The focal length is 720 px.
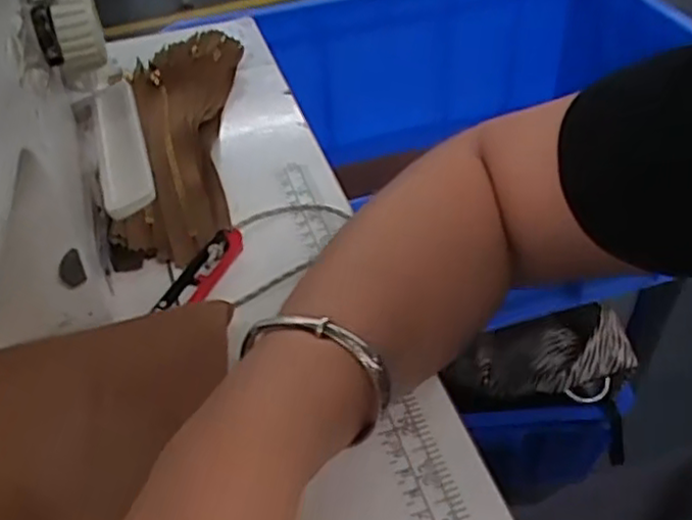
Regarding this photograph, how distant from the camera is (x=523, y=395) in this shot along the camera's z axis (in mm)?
804

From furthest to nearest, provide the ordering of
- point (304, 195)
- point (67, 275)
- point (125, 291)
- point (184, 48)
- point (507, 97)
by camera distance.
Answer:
point (507, 97), point (184, 48), point (304, 195), point (125, 291), point (67, 275)

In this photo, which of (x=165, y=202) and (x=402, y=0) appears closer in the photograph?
(x=165, y=202)

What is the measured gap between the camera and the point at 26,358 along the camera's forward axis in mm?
304

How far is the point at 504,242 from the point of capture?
0.32 meters

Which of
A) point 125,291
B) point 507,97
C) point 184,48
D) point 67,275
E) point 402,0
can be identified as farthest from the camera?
point 507,97

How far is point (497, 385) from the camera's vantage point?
0.81 metres

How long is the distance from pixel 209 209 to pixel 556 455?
1.909 feet

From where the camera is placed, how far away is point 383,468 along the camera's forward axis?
31.1 cm

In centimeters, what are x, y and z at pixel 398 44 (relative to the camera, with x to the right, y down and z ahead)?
(6.4, -26.1, 87.3)

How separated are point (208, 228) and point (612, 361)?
0.53 meters

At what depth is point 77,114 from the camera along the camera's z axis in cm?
39.4

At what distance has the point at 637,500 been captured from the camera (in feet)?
1.56

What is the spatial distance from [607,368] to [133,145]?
1.947 feet

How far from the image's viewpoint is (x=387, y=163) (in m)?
0.87

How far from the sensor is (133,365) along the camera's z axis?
0.31 m

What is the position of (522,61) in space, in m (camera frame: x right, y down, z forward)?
(0.246, -0.277, 1.012)

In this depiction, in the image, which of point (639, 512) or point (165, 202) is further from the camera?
point (639, 512)

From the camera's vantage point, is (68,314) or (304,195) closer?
(68,314)

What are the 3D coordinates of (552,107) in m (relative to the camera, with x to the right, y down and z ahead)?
(0.096, -0.071, 0.338)

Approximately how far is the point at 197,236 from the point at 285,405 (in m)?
0.20

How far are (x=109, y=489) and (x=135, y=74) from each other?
0.33 metres

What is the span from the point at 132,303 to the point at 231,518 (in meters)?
0.20
